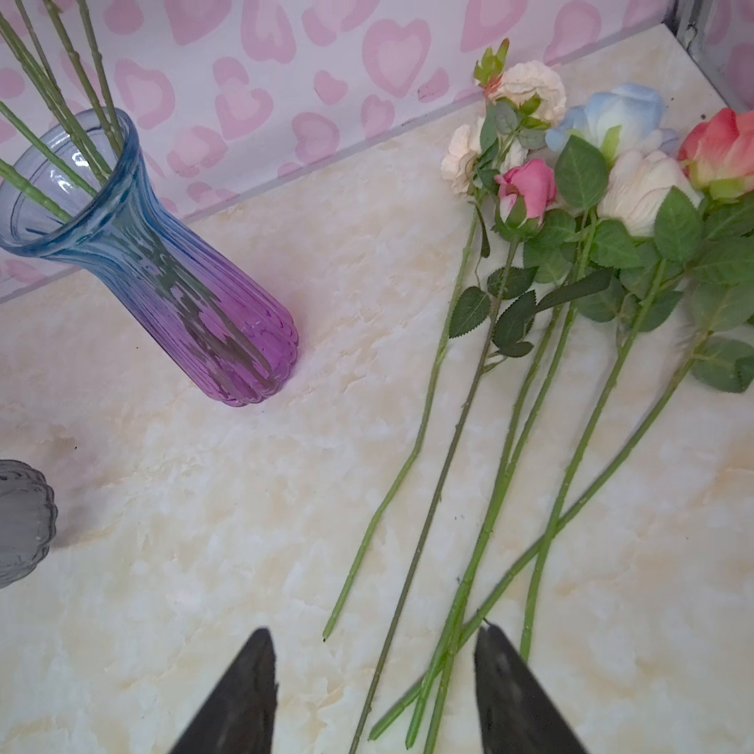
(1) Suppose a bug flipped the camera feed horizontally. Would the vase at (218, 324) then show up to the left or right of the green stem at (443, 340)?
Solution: Right
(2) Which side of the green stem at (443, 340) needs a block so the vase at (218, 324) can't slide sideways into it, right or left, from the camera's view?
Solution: Left
